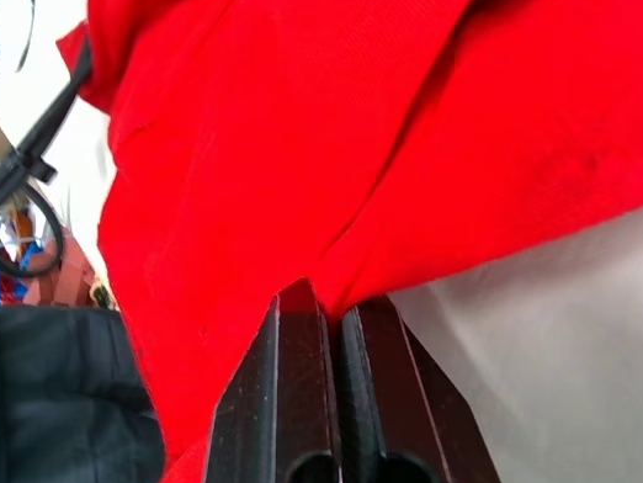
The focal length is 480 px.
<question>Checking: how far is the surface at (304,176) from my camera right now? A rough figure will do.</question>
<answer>0.10 meters.</answer>
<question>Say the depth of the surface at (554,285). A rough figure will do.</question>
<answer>0.09 meters.</answer>
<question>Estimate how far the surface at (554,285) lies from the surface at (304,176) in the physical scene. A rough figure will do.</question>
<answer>0.05 meters.</answer>
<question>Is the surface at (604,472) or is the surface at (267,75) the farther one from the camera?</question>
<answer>The surface at (267,75).</answer>
